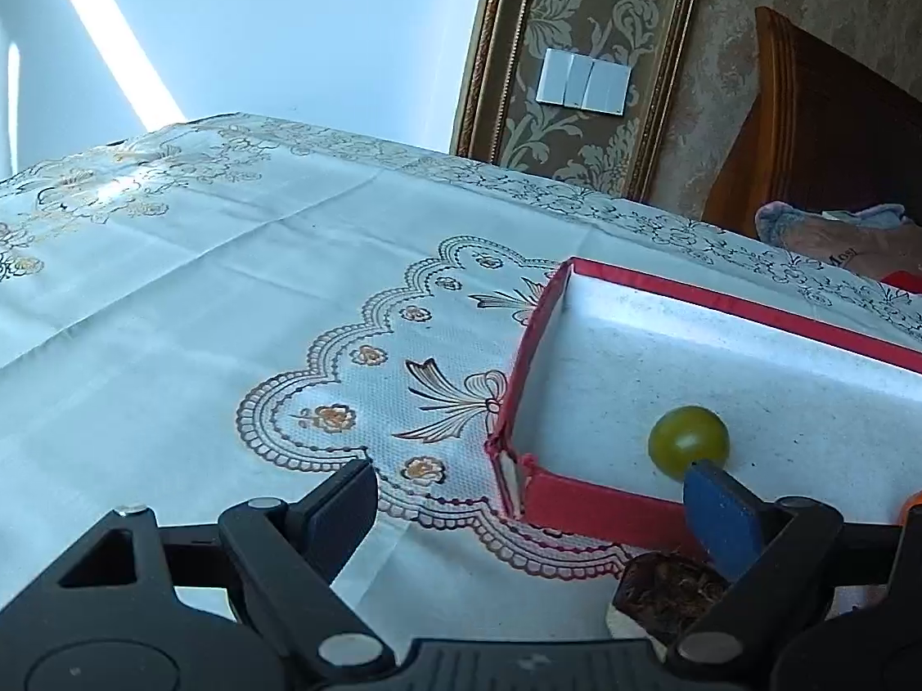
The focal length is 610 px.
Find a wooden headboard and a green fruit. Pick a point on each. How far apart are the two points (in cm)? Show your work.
Wooden headboard: pixel (843, 137), depth ≈ 131.9 cm
Green fruit: pixel (688, 440), depth ≈ 24.4 cm
Gap across the image ≈ 86.2 cm
Depth gap = 131.9 - 24.4 = 107.5 cm
Distance = √(gap across the image² + depth gap²) = √(86.2² + 107.5²) = 137.8 cm
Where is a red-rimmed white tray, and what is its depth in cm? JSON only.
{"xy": [588, 501], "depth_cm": 20.2}
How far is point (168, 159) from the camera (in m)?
0.491
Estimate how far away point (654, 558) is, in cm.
18.9
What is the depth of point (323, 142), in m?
0.640
